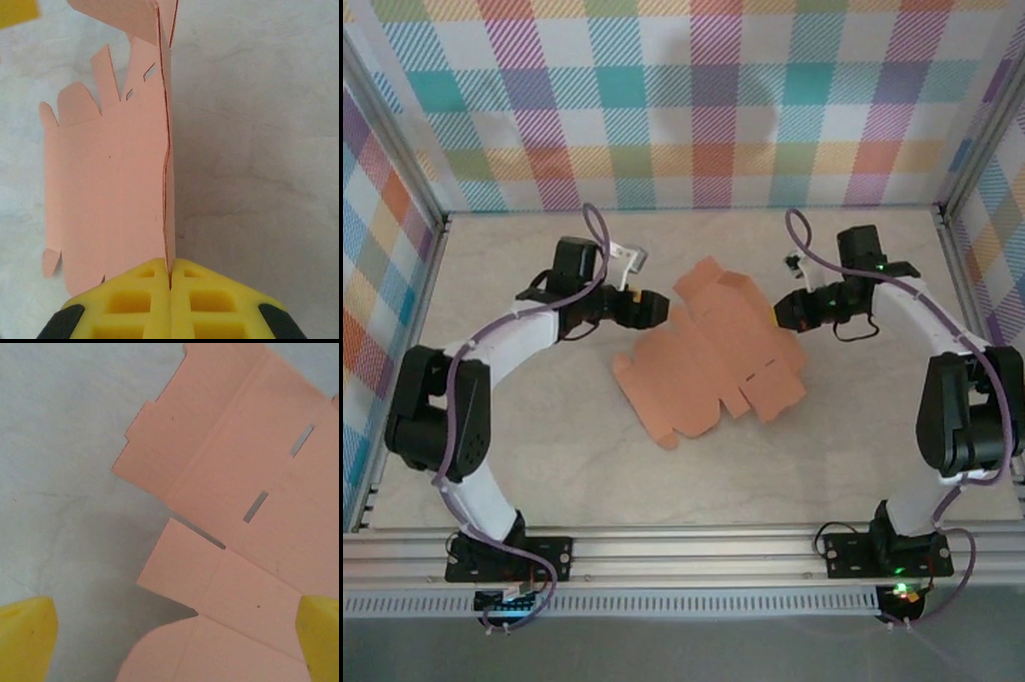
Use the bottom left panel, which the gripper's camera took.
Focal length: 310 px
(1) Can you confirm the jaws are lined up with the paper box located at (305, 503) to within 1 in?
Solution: no
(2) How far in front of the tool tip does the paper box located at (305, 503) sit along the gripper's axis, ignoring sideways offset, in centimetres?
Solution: The paper box located at (305, 503): 9.2 cm.
